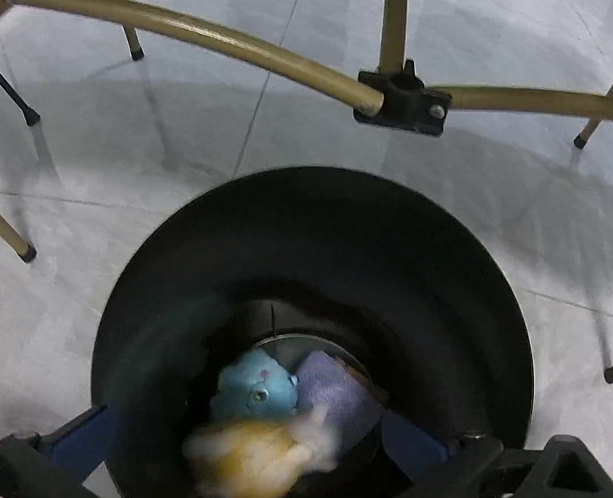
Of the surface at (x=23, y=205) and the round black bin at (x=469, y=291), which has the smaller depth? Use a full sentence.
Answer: Measured from the camera, the closer of the surface at (x=23, y=205) and the round black bin at (x=469, y=291) is the round black bin at (x=469, y=291).
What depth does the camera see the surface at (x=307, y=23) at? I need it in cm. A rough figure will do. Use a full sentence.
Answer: Judging by eye, the surface at (x=307, y=23) is 75 cm from the camera.
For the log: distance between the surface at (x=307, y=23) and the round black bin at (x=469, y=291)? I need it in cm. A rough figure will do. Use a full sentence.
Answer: Measured in 3D, the distance from the surface at (x=307, y=23) to the round black bin at (x=469, y=291) is 70 cm.
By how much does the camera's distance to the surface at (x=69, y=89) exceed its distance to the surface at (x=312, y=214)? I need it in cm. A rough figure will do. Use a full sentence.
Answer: From the camera, the surface at (x=69, y=89) is more distant than the surface at (x=312, y=214) by 39 cm.
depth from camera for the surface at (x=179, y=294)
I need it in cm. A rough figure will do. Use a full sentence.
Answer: Looking through the camera, the surface at (x=179, y=294) is about 25 cm away.
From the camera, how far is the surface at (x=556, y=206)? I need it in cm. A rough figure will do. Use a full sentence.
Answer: The camera is separated from the surface at (x=556, y=206) by 58 cm.
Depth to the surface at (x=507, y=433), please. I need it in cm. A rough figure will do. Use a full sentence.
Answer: The distance between the lens and the surface at (x=507, y=433) is 18 cm.
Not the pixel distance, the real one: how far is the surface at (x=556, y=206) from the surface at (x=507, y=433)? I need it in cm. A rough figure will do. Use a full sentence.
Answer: The distance of the surface at (x=556, y=206) from the surface at (x=507, y=433) is about 52 cm.
